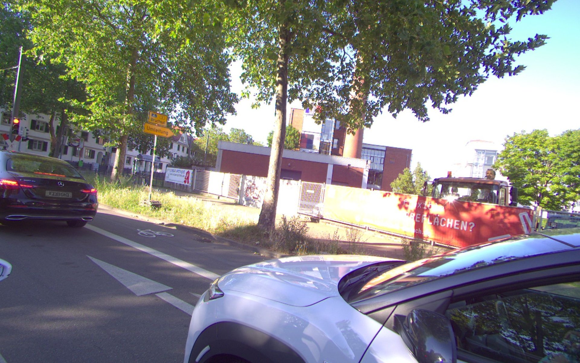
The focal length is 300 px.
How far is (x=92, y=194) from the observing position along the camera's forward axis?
20.4ft

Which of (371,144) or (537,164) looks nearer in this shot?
(537,164)

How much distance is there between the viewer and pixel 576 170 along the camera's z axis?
2202 cm

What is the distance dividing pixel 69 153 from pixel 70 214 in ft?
192

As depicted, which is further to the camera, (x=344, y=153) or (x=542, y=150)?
(x=344, y=153)

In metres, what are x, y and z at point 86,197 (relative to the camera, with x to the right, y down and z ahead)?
(-4.15, 0.16, 6.04)

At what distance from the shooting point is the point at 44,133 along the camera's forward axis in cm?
4830

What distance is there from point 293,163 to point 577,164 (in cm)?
2273

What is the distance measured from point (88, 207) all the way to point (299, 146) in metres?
58.2

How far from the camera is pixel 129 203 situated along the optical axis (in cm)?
1070

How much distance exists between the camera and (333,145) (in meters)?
63.0

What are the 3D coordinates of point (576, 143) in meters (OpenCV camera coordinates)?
(21.64, -3.36, 22.64)

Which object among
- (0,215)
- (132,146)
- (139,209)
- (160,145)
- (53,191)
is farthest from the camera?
(132,146)

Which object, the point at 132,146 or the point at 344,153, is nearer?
the point at 344,153

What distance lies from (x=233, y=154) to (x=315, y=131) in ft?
90.0

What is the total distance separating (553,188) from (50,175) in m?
29.9

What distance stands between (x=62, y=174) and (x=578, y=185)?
31.3 metres

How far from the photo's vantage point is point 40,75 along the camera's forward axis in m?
27.4

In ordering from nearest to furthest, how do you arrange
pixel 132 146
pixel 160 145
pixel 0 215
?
pixel 0 215, pixel 160 145, pixel 132 146

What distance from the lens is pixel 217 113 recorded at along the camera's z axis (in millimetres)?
20255

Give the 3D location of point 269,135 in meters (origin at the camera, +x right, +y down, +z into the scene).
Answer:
(-4.11, -9.74, 55.48)

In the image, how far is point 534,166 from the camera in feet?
90.1

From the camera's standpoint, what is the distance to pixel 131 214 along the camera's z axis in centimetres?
984
